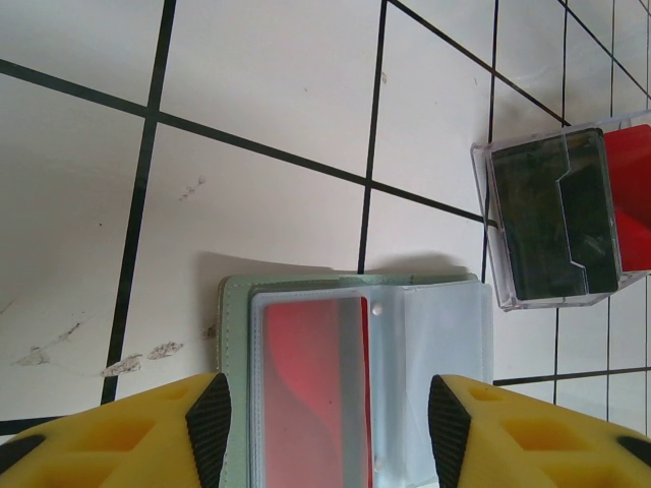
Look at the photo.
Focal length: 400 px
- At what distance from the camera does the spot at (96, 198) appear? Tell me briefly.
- 12.5 centimeters, roughly.
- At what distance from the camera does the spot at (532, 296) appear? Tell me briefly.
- 25.2 centimeters, roughly.
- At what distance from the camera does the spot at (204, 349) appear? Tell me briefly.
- 14.4 centimeters, roughly.
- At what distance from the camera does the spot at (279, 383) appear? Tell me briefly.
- 15.7 centimeters, roughly.
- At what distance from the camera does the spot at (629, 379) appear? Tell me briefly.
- 38.1 centimeters, roughly.
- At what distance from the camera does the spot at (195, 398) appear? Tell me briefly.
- 7.7 centimeters, roughly.
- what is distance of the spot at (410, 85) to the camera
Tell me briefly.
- It's 21.4 centimeters away.
